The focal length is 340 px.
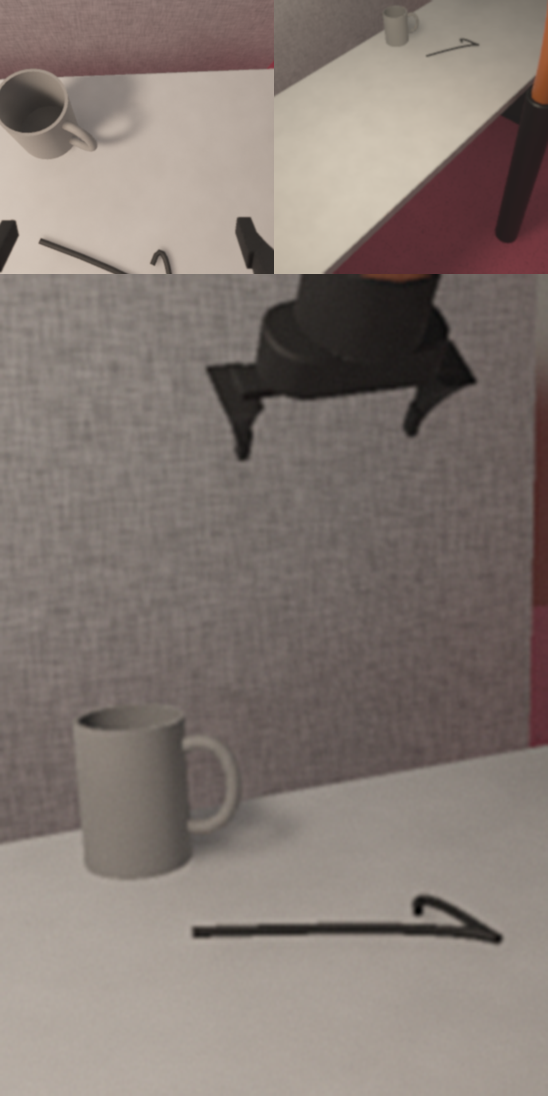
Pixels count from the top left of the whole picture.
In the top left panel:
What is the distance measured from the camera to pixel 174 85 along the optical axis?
0.464 meters

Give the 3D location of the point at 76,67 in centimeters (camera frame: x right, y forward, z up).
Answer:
(-17.3, 95.7, 19.9)

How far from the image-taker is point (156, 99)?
45.7 cm

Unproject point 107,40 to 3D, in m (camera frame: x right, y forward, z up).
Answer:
(-0.075, 0.835, 0.244)

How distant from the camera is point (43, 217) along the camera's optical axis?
406mm

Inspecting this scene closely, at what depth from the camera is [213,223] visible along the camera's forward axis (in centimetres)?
41.3

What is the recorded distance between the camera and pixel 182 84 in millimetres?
466

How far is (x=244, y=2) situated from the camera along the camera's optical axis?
727 millimetres

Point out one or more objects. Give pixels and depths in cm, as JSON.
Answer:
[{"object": "mug", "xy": [36, 111], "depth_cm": 43.8}]

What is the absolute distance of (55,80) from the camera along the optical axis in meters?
0.355

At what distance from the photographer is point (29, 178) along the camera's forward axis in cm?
41.8

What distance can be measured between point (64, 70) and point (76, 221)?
650mm
